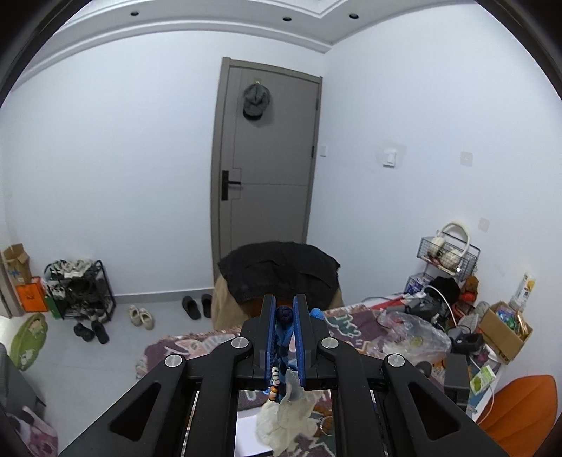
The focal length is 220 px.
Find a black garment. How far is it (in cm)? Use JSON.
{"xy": [289, 269], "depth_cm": 85.3}
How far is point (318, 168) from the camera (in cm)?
178.5
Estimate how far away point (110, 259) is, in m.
1.40
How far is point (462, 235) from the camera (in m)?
0.72
